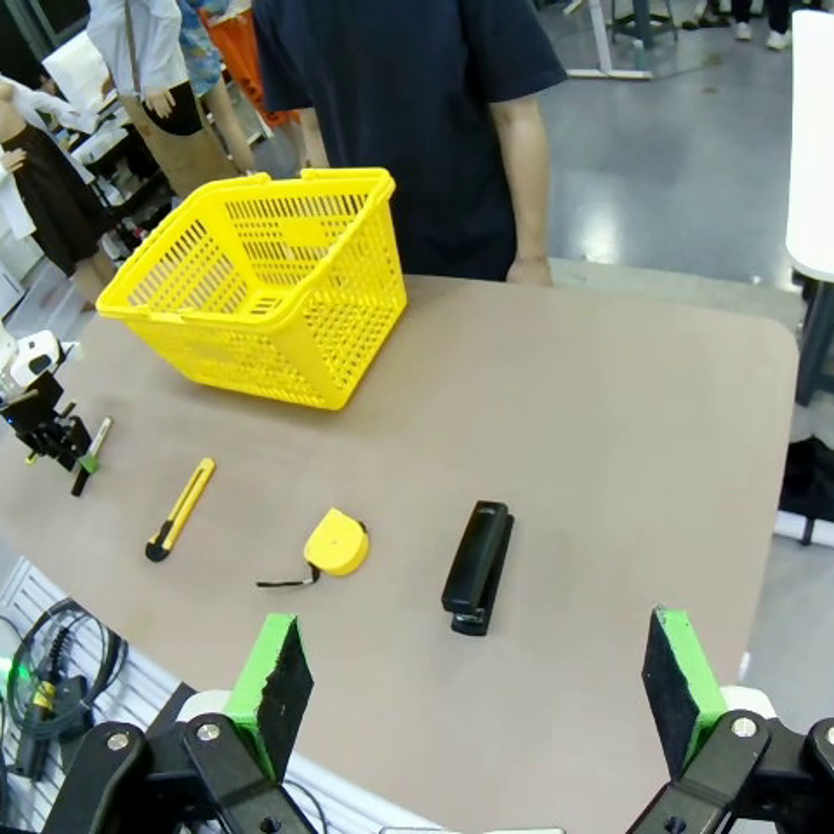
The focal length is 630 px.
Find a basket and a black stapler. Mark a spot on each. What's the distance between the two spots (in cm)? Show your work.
Basket: pixel (231, 285), depth: about 88.0 cm
Black stapler: pixel (478, 563), depth: about 52.9 cm
Difference across the image: about 49.0 cm
Depth difference = 88.0 - 52.9 = 35.1 cm
Distance = sqrt(difference across the image^2 + depth difference^2) = sqrt(49.0^2 + 35.1^2) = 60.3 cm
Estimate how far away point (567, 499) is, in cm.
59.4
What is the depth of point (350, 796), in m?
0.593
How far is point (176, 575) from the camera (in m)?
0.655
